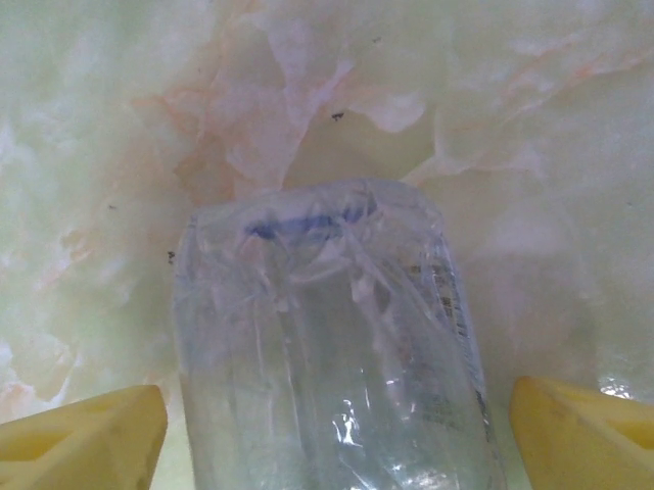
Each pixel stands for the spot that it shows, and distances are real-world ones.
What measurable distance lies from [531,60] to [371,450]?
0.093m

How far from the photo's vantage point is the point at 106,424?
7.3 cm

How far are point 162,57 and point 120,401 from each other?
8.9cm

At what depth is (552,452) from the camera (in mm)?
76

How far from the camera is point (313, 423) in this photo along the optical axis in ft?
0.262

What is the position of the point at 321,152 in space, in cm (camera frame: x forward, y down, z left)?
(10.2, -2.4, 0.2)

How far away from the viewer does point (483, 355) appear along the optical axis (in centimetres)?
9.7

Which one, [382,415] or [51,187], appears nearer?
[382,415]

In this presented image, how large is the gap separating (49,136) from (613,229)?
0.504ft

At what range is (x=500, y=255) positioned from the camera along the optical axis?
0.095m

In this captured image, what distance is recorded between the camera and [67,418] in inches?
2.93

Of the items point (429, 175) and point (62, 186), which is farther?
point (62, 186)

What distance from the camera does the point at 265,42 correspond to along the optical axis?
4.07 inches

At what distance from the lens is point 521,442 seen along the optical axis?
0.088m

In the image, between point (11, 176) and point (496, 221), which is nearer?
point (496, 221)

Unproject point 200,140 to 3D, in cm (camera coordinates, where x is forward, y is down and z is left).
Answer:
(10.8, -2.9, 3.5)

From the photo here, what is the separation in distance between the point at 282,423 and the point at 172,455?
0.182 feet

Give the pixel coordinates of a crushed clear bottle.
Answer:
(327,347)
